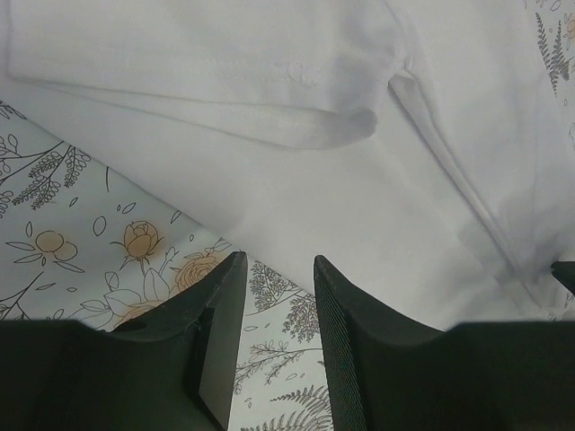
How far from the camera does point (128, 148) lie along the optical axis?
157 millimetres

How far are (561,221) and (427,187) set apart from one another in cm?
20.2

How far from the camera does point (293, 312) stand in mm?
230

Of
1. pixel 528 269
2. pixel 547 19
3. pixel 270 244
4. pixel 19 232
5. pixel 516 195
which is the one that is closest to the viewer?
pixel 19 232

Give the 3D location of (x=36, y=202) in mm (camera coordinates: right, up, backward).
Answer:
(-104, 7, -148)

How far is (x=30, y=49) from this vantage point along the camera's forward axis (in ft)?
0.431

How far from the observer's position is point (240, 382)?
23.1 centimetres

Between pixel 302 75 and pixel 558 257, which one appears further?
pixel 558 257

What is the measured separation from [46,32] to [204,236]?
10.8 centimetres

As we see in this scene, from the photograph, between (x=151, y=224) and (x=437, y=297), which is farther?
(x=437, y=297)

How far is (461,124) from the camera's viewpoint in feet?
0.773

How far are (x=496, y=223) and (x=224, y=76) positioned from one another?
251mm

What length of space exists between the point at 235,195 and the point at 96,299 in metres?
0.086

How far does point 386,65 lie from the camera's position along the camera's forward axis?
0.615ft

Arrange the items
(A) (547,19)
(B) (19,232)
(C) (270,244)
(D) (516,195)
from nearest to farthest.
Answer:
(B) (19,232) < (C) (270,244) < (A) (547,19) < (D) (516,195)

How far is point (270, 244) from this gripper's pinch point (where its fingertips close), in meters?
0.057

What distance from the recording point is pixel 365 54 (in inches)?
7.28

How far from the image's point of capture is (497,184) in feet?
0.904

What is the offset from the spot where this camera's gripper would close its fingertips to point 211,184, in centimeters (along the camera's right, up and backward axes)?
(-3.4, 3.5, -2.9)

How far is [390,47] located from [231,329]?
0.165m

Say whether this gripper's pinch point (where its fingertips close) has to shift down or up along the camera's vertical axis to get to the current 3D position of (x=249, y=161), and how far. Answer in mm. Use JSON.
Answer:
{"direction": "up", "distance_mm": 48}

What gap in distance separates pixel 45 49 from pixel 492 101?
0.863ft

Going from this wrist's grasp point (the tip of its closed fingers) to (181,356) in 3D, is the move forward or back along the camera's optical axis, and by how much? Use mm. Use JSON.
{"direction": "back", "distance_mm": 90}

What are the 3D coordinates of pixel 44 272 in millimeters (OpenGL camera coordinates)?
(-107, -24, -159)

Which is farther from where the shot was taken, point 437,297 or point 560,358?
point 437,297

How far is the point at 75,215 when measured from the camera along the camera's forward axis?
157 mm

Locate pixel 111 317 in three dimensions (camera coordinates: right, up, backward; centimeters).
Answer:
(-8.6, -5.1, -17.9)
